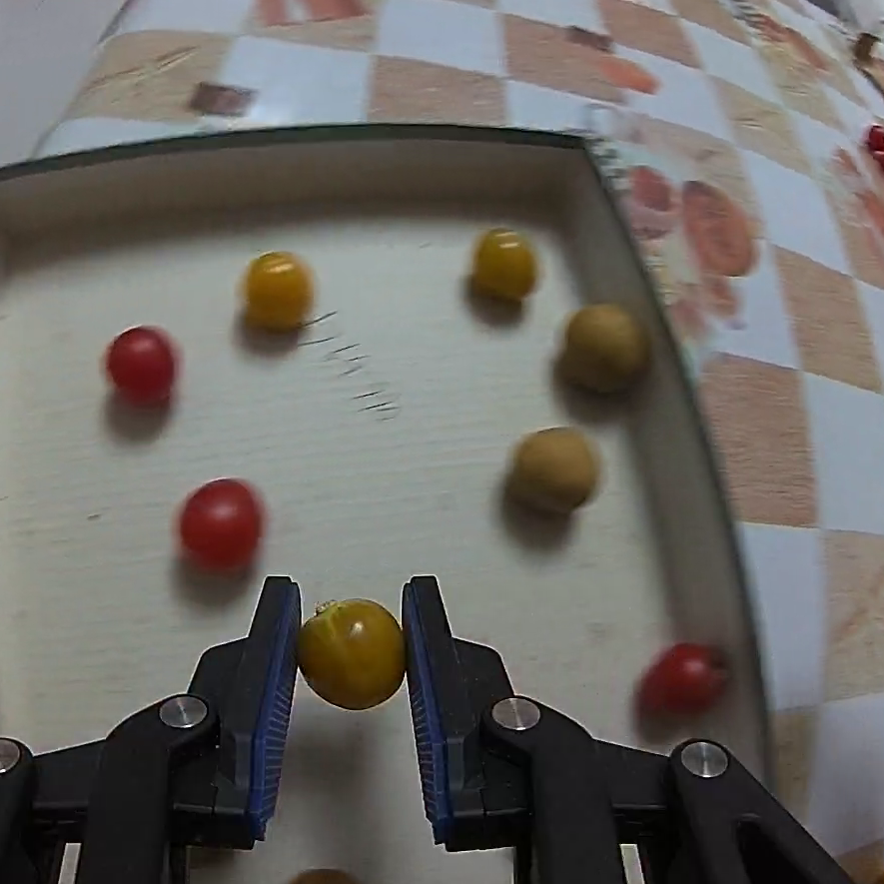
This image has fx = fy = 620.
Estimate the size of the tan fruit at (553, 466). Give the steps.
Real size ≈ 2.6 cm
Edges: (549, 520), (557, 427)
Apparent size = √((557 - 549)² + (520 - 427)²) = 93 px
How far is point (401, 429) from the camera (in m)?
0.177
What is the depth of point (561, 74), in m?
0.253
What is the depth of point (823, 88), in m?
0.292
